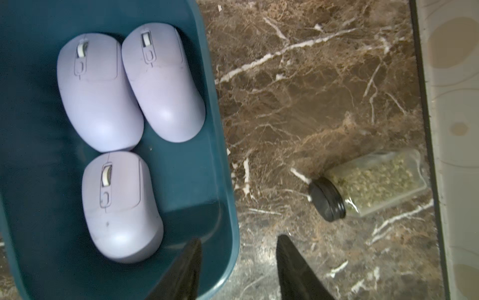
How about the white mouse at (172, 104), does it exceed 1.3 inches across? Answer yes or no.
yes

